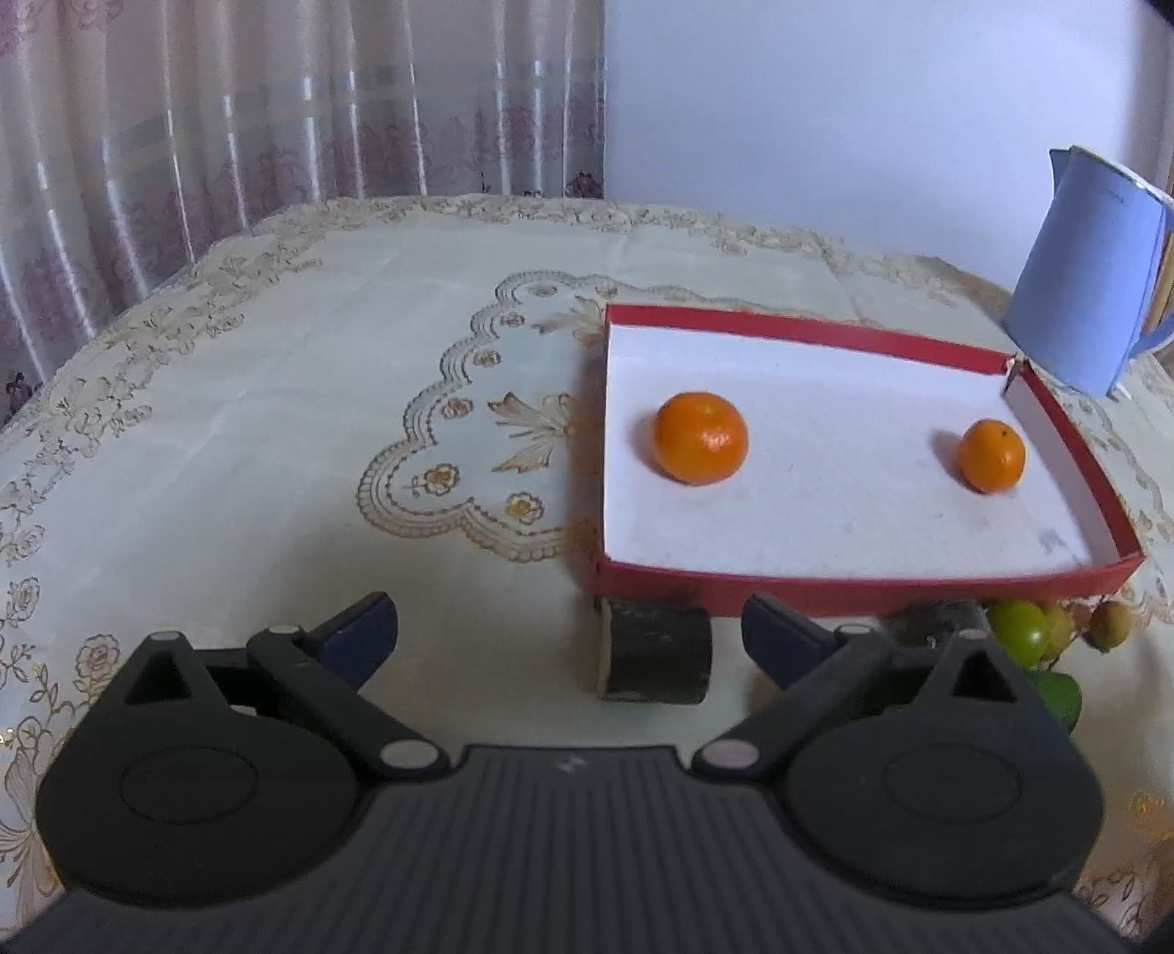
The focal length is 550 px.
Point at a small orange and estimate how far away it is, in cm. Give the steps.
Location: (698, 432)
Edges: (652, 438), (748, 438)
Span in the image = 748 - 652 = 96 px
Physical span: about 4.3 cm
Depth = focal length * physical span / span in the image = 550 * 4.3 / 96 = 24.6 cm
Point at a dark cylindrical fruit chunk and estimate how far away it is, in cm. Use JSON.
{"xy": [658, 650], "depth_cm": 15.7}
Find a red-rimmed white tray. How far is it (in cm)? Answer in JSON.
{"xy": [845, 511], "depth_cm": 23.7}
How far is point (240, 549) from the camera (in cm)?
21.4
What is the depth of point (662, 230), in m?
0.498
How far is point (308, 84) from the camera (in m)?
0.604
